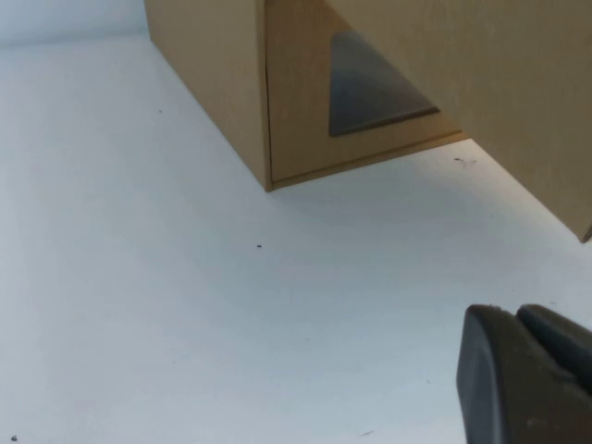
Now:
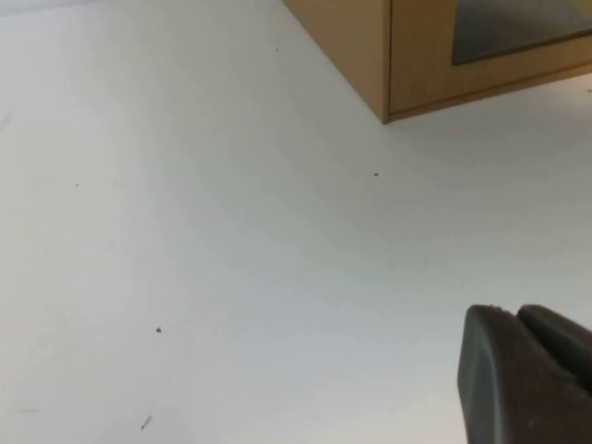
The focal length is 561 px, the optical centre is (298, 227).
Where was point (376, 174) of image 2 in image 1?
[259, 245]
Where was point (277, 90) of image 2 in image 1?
[159, 156]
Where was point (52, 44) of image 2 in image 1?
out of view
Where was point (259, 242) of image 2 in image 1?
[137, 325]
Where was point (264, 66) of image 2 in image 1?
[144, 130]
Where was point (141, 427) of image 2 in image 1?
out of view
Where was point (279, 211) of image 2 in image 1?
[160, 289]
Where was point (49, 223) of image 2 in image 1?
out of view
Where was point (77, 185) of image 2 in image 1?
out of view
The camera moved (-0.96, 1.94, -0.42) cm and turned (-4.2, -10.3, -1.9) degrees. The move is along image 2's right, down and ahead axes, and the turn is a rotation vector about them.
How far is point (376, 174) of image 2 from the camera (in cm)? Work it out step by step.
In image 1: (259, 245)
Lens distortion: small
With the camera's turn undone = (259, 245) rotated by (4.2, 10.3, 1.9) degrees = (360, 204)
Parallax in y = 204 - 174 = 30 px
Pixels from centre = 204 - 227 = -23 px
Depth = (focal length · move down - pixels from centre · move ahead) / parallax = (561 · 1.94 - (-23) · (-0.42)) / 30 = (1088.34 - 9.66) / 30 = 1078.68 / 30 = 36.0 cm
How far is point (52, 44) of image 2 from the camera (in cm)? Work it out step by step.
In image 1: out of view, so can't triangulate
Depth ≈ 53.9 cm
